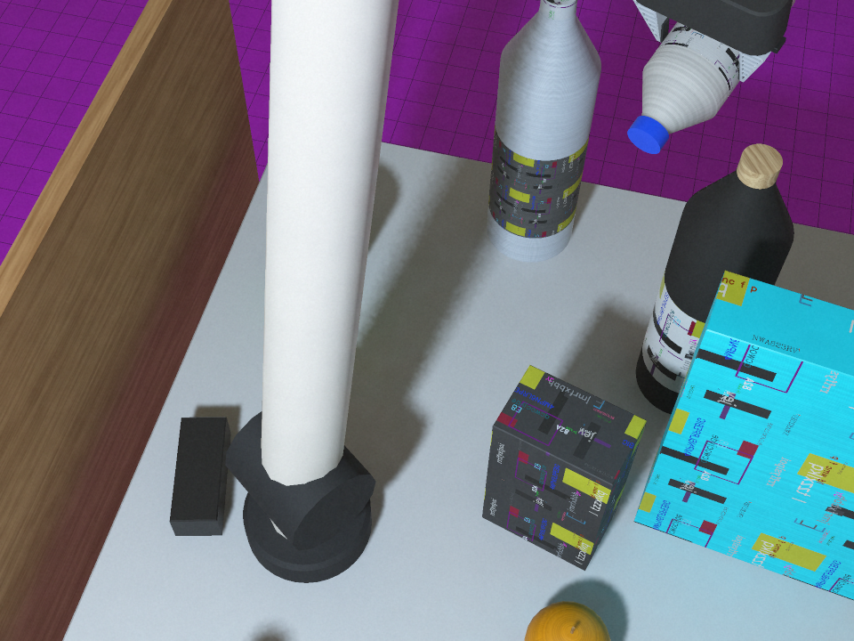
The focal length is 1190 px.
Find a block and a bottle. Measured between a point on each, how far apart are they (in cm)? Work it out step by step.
Block: pixel (200, 477), depth ≈ 102.9 cm
Bottle: pixel (542, 133), depth ≈ 104.1 cm
Gap across the image ≈ 42.3 cm
Depth gap = 104.1 − 102.9 = 1.2 cm
Distance = √(gap across the image² + depth gap²) = √(42.3² + 1.2²) = 42.3 cm
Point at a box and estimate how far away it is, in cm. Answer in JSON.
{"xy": [559, 466], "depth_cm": 89.8}
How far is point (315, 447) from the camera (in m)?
0.870
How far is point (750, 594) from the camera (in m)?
1.010
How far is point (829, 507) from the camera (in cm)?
90.2
